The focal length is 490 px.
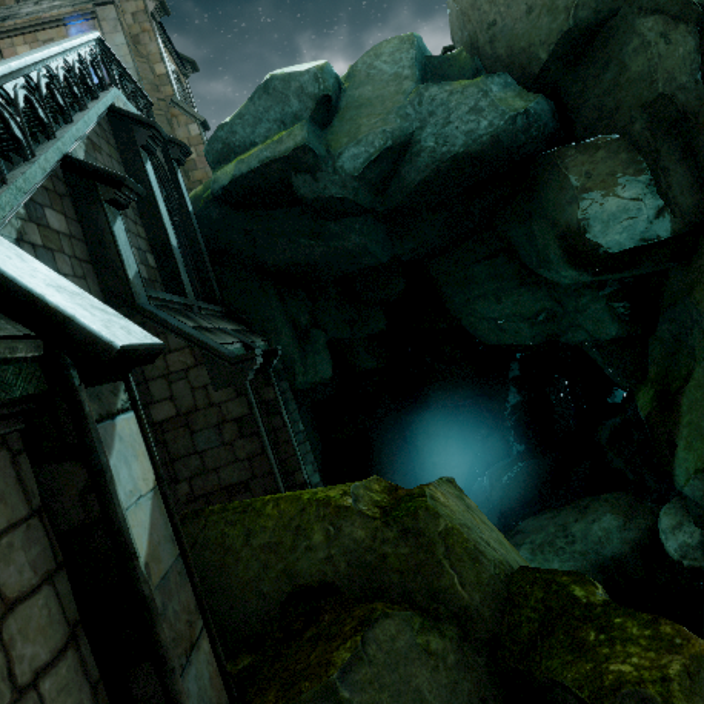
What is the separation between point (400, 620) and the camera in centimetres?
376

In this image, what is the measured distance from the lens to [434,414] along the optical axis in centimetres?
2435

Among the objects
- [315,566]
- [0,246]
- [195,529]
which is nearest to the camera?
[0,246]

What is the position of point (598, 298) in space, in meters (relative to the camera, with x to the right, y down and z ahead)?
(6.75, -1.46, 12.70)

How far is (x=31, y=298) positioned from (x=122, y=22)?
19.9 m

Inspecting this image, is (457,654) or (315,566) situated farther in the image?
(315,566)

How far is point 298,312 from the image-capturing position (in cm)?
1578

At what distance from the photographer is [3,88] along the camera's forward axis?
21.9ft

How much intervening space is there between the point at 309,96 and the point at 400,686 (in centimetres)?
1175

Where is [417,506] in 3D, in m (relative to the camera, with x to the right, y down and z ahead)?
(0.60, 1.35, 4.43)

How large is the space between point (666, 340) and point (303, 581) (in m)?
11.2

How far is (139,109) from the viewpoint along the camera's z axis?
1373cm

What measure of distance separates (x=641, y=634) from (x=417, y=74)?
1177 cm

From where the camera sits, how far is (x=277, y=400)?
11241mm

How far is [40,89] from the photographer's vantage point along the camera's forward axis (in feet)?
25.3

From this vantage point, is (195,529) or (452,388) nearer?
(195,529)

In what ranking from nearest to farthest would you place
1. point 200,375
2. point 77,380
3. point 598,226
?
point 77,380 → point 200,375 → point 598,226

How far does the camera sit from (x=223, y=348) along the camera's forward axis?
8.43 meters

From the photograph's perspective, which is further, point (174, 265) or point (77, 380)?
point (174, 265)

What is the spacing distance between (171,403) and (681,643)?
706cm

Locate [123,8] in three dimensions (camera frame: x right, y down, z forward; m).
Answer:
(-8.42, -12.87, 18.38)

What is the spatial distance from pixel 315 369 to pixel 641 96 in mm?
11492

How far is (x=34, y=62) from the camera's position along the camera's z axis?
301 inches
